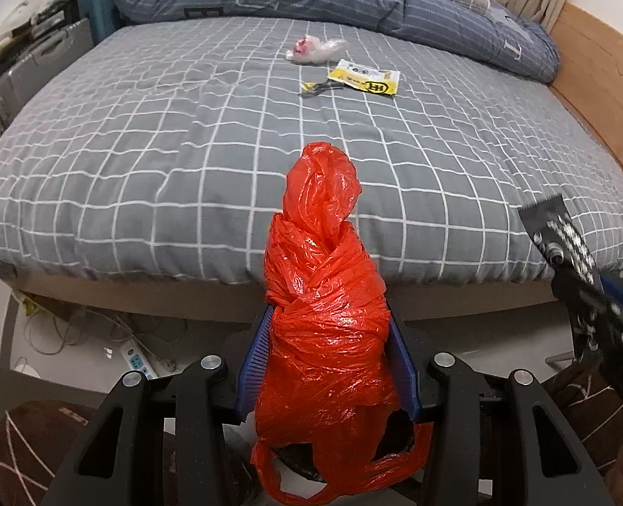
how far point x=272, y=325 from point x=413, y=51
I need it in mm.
887
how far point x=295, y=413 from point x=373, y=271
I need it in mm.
63
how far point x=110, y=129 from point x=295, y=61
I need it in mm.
330
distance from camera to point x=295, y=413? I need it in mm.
88
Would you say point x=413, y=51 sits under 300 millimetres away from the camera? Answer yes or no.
no
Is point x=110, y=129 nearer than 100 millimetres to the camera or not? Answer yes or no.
no
